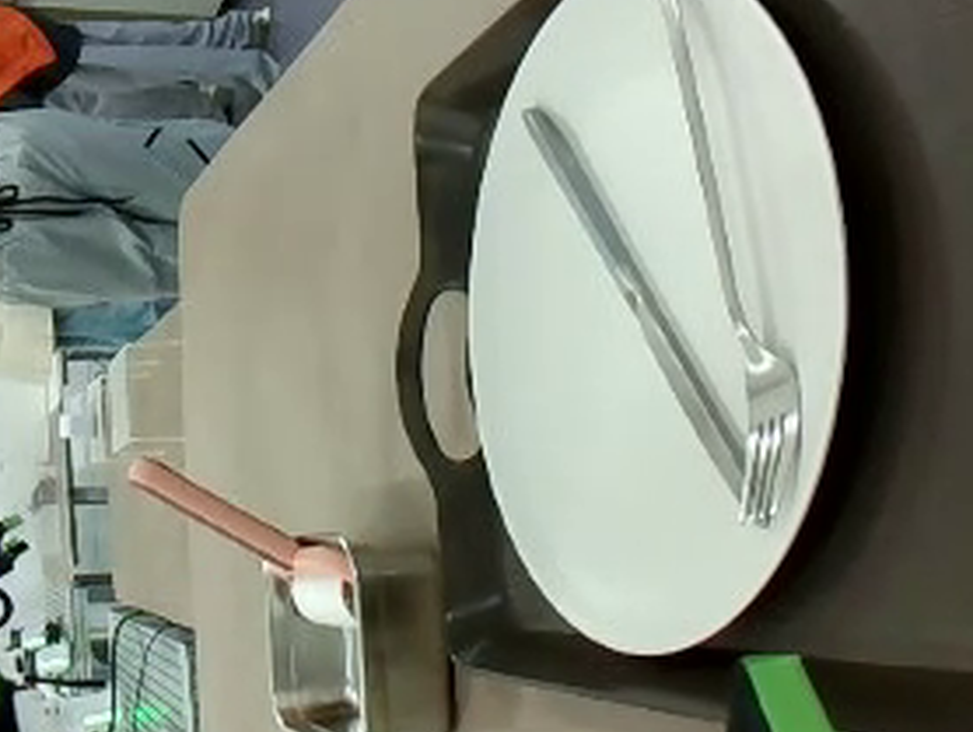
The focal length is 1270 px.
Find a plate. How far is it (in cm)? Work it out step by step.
Pixel: (617, 509)
Endpoints: (659, 12), (659, 653)
Apparent span = 653 - 12 = 641 px
Physical span ≈ 23.1 cm
Depth = focal length × physical span / apparent span = 1270 × 23.1 / 641 = 45.8 cm
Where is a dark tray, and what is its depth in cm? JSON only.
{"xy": [943, 590], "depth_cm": 34.0}
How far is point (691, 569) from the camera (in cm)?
43.1
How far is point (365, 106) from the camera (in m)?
0.799
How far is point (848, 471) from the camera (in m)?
0.381
